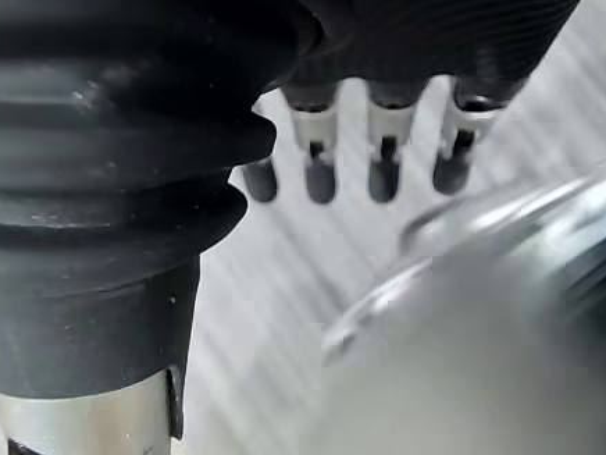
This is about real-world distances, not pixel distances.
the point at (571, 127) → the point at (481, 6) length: 21 inches
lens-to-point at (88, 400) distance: 3 inches
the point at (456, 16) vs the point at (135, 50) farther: The point at (456, 16)
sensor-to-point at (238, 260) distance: 25 inches
